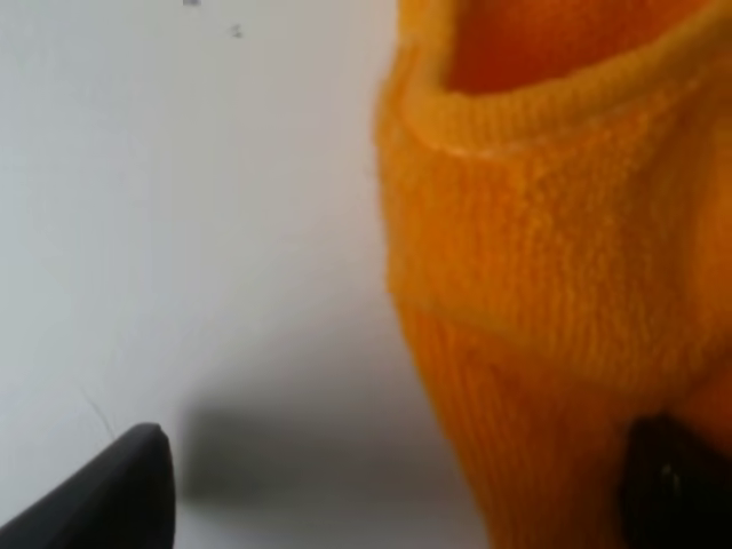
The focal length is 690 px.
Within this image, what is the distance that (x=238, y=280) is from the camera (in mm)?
121

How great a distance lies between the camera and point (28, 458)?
12.5 centimetres

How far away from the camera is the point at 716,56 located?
0.098 m

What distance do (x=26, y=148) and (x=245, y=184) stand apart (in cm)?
3.6

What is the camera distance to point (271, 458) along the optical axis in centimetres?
12.6

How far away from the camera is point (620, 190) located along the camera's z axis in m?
0.099

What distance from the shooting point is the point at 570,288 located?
102mm

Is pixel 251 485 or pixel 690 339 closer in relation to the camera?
pixel 690 339

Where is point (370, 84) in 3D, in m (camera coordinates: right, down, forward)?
(0.001, -0.031, 0.117)

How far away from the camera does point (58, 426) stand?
0.124 meters

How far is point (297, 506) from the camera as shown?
12.7cm

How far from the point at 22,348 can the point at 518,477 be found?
3.41 inches

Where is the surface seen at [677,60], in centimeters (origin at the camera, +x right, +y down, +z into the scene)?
(4.3, -2.9, 9.7)

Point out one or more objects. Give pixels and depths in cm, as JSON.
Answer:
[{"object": "towel", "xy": [549, 263], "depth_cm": 10.1}]

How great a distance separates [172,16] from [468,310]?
0.068 m

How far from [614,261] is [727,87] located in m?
0.029
